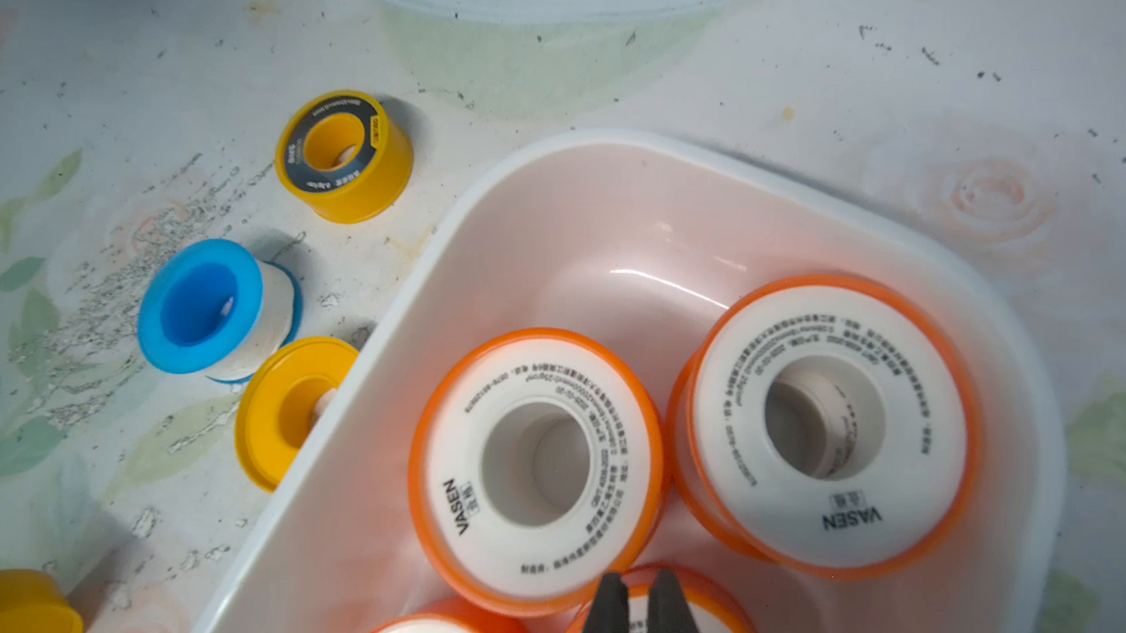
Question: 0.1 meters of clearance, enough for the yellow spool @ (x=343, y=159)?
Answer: Yes

